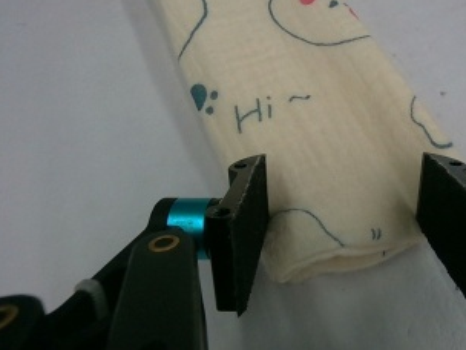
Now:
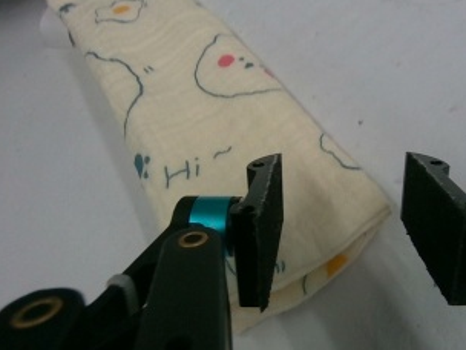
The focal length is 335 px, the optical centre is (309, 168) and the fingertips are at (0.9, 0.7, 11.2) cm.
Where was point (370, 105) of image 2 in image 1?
[455, 78]
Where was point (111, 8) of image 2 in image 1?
out of view
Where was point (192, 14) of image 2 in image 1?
out of view
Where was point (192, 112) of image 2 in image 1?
[264, 46]
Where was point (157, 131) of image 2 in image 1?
[225, 61]
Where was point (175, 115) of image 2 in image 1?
[244, 46]
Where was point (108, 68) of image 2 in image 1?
out of view
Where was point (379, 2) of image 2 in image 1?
out of view
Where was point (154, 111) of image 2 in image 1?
[220, 37]
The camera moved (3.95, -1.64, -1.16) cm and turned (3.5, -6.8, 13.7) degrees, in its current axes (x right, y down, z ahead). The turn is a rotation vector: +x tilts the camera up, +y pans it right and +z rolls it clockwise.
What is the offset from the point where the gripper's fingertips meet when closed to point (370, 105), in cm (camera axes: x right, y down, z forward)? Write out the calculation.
Match in image 1: (455, 78)
Lens distortion: small
Corrected for the turn = (455, 78) rotated by (-3.5, 6.8, -13.7) degrees = (477, 57)
Disparity in x = 477 - 370 = 107 px
Pixels from centre = 477 - 309 = 168 px
Depth = (focal length * move right - pixels from centre * move ahead) / disparity = (335 * 3.95 - 168 * (-1.16)) / 107 = (1323.25 - (-194.88)) / 107 = 1518.13 / 107 = 14.2 cm
Right of the camera = (x - centre x) * depth / focal length = (370 - 309) * 14.2 / 335 = 2.6 cm
Down from the camera = (y - centre y) * depth / focal length = (105 - 168) * 14.2 / 335 = -2.7 cm
Offset = (right, down, depth) - fingertips = (2.6, -2.7, 14.2) - (0.9, 0.7, 11.2) = (1.7, -3.4, 3.0) cm
Between the fingers? no
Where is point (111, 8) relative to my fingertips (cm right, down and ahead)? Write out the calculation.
Match in image 1: out of view, so can't triangulate
Depth: about 20.5 cm
Right of the camera: about -12.3 cm
Down from the camera: about -9.9 cm
Offset = (right, down, depth) - fingertips = (-12.3, -9.9, 20.5) - (0.9, 0.7, 11.2) = (-13.2, -10.6, 9.3) cm
Between the fingers? no
